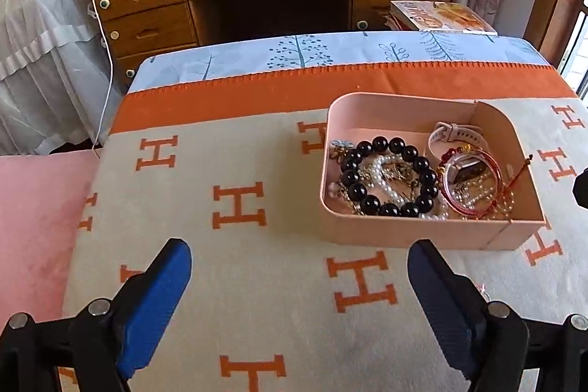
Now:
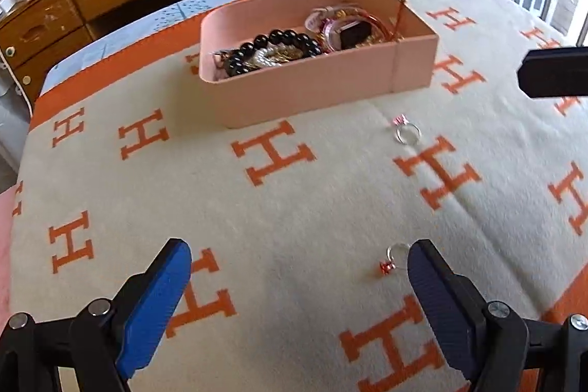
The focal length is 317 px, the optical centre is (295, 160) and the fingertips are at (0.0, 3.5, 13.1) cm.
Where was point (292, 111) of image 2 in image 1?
[391, 245]
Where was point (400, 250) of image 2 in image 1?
out of view
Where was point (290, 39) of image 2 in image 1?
[411, 157]
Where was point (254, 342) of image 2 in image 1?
out of view
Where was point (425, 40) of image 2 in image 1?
[532, 224]
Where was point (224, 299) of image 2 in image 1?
out of view
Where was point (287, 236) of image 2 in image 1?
[351, 366]
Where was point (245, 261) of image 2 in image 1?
[310, 376]
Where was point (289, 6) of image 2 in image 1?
[417, 111]
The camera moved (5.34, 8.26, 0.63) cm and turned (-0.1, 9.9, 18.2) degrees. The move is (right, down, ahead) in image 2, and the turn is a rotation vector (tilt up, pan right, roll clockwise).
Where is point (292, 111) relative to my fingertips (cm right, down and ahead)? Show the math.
Same point in image 1: (391, 245)
Lens distortion: small
Corrected for the turn = (391, 245) rotated by (0.1, -9.9, -18.2) degrees = (355, 216)
Parallax in y = 216 - 111 = 105 px
Pixels from centre = 216 - 160 = 56 px
Depth = (focal length * move down - pixels from centre * move ahead) / parallax = (317 * 8.26 - 56 * 0.63) / 105 = (2618.42 - 35.28) / 105 = 2583.14 / 105 = 24.6 cm
Right of the camera = (x - centre x) * depth / focal length = (292 - 295) * 24.6 / 317 = -0.2 cm
Down from the camera = (y - centre y) * depth / focal length = (111 - 160) * 24.6 / 317 = -3.8 cm
From the fingertips = (right, down, depth) - fingertips = (-0.2, -3.8, 24.6) - (0.0, 3.5, 13.1) = (-0.2, -7.3, 11.5) cm
Between the fingers? no
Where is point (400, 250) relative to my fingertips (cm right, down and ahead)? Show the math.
Same point in image 1: out of view, so can't triangulate
Depth by eye ~ 16.7 cm
Right of the camera ~ 5.9 cm
Down from the camera ~ 5.1 cm
From the fingertips = (right, down, depth) - fingertips = (5.9, 5.1, 16.7) - (0.0, 3.5, 13.1) = (5.9, 1.6, 3.6) cm
Between the fingers? no
